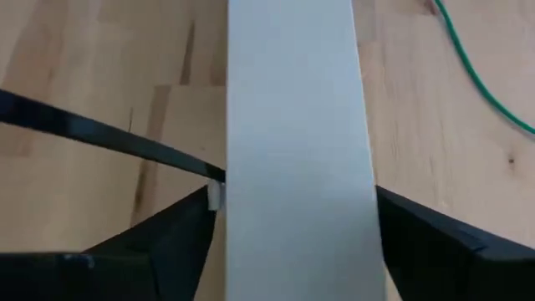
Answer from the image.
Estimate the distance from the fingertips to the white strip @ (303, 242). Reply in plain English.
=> Straight-line range from the fingertips to the white strip @ (303, 242): 0.030 m.
